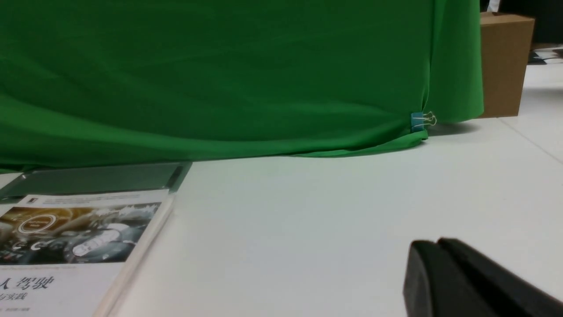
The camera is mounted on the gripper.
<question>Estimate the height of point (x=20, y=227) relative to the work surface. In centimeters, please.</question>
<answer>3.3</answer>
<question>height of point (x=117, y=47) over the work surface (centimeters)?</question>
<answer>18.5</answer>
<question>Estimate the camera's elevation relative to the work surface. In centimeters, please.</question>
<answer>25.5</answer>
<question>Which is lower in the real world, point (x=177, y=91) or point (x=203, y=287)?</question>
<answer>point (x=203, y=287)</answer>
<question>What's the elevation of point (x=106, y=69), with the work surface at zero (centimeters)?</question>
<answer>15.4</answer>
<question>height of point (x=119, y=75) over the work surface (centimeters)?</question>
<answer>14.3</answer>
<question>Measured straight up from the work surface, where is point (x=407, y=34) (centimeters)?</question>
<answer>16.6</answer>
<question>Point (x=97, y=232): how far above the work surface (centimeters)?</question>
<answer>2.8</answer>
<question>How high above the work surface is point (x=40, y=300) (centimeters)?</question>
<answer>2.5</answer>
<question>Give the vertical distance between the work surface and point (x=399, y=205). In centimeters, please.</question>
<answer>0.0</answer>
